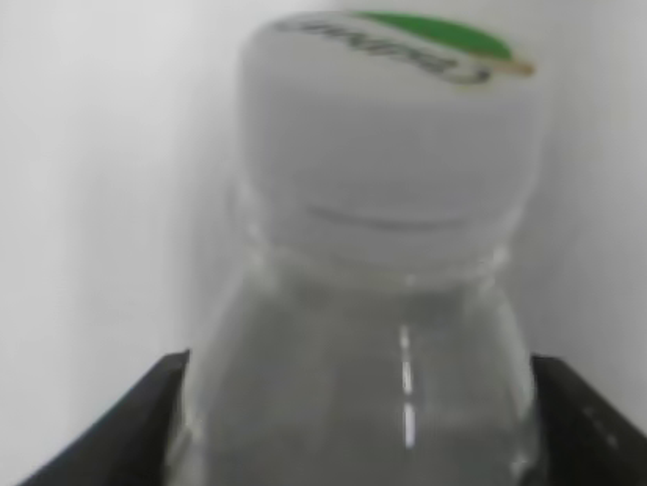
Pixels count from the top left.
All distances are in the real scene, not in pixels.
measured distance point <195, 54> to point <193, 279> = 0.047 m.
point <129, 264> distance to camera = 0.163 m.
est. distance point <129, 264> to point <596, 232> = 0.098 m.
